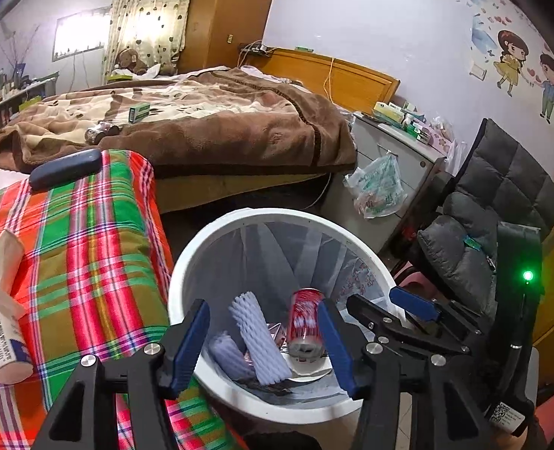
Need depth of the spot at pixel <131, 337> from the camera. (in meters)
0.134 m.

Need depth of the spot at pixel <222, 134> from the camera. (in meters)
0.627 m.

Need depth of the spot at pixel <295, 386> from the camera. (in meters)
0.242 m.

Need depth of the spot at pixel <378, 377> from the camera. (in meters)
0.058 m.

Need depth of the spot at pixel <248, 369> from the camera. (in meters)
0.217 m.

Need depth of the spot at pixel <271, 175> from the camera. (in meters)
0.816 m.

